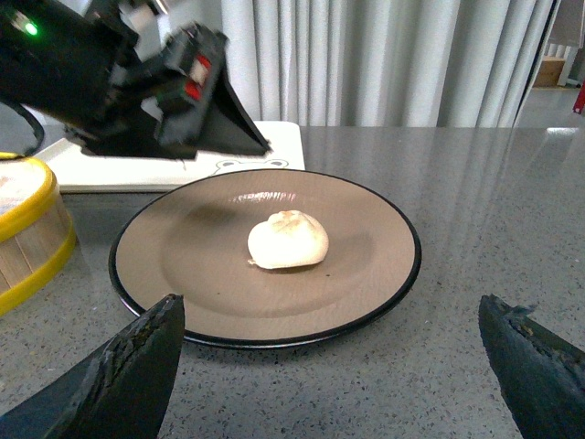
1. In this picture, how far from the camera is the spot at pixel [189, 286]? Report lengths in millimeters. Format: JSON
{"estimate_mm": 258}
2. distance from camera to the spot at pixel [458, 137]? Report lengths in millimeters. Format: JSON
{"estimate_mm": 651}
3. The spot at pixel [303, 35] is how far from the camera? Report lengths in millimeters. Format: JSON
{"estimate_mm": 600}
